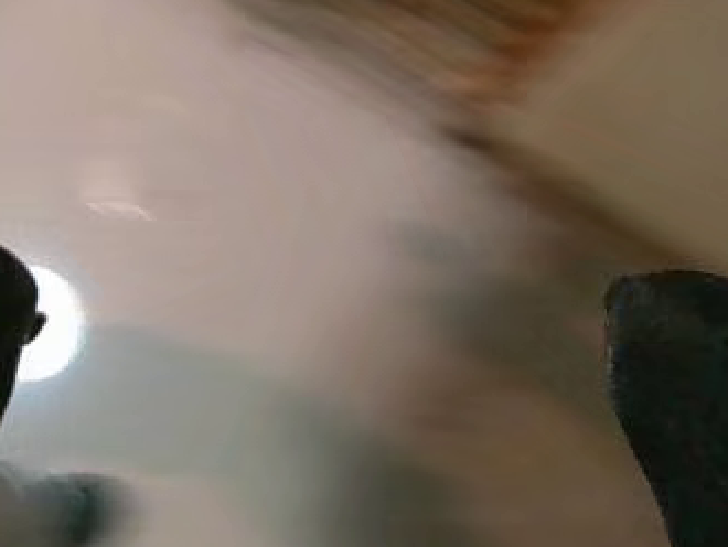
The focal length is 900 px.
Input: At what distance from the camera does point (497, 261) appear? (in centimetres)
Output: 88.6 centimetres from the camera.
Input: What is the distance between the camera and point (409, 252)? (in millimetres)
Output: 876 millimetres from the camera.
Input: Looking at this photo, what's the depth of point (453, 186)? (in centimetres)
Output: It's roughly 88.6 centimetres from the lens.
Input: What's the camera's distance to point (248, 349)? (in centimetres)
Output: About 84.4 centimetres from the camera.
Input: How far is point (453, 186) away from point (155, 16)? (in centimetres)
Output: Roughly 34.2 centimetres in a straight line.
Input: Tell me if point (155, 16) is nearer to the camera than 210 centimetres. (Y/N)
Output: Y
